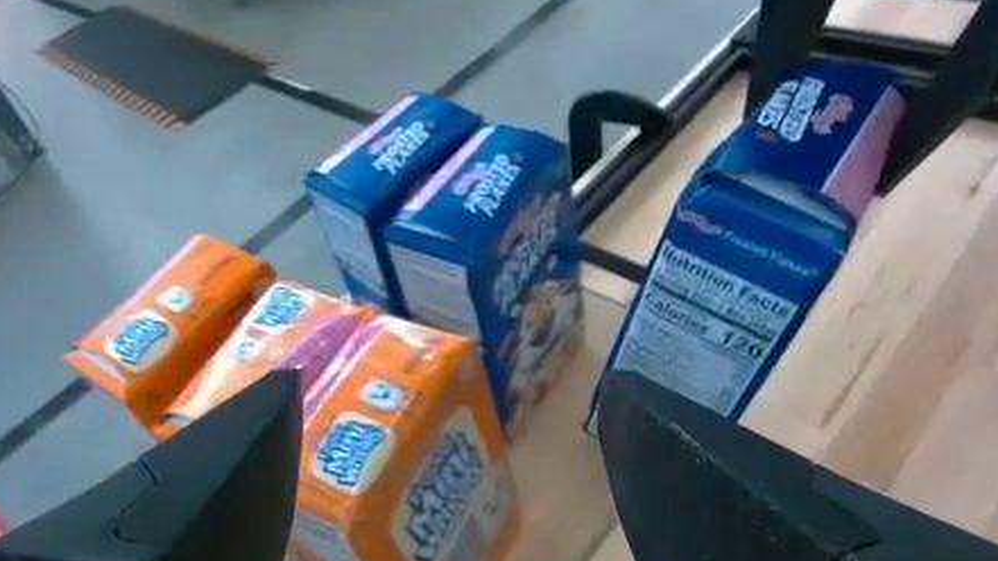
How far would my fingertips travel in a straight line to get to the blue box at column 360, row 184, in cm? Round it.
20 cm
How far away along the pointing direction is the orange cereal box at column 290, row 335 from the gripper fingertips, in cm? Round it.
13 cm
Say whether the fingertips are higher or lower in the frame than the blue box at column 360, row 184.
lower
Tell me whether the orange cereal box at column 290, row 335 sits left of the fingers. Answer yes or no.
yes
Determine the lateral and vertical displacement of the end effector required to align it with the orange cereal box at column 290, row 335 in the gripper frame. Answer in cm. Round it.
4 cm to the left; 5 cm down
